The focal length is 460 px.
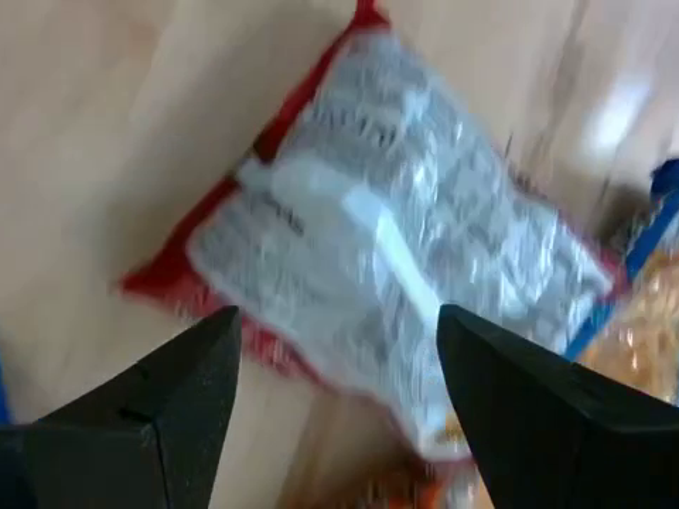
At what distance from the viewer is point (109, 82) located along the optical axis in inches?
4.92

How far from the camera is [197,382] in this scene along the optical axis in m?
0.07

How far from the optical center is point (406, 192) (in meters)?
0.12

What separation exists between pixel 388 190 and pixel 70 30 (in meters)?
0.10

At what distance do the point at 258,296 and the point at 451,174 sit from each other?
6.6 centimetres

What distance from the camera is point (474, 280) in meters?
0.14

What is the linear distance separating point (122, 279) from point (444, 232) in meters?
0.09

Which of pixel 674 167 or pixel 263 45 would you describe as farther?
pixel 674 167

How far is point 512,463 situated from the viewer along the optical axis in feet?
0.27

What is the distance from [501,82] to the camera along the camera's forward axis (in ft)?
0.59

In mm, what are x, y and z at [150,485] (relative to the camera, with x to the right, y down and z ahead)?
(-23, 28, 55)

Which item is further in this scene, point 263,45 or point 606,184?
point 606,184

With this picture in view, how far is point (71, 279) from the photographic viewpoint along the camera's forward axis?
0.12 metres

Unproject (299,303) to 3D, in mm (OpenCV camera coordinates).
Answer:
(-10, 12, 116)

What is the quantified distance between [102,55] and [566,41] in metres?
0.17

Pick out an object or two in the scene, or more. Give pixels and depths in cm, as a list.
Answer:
- red-and-white packet (393, 269): 12.0 cm

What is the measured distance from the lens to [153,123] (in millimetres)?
130

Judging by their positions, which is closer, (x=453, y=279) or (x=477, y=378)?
(x=477, y=378)
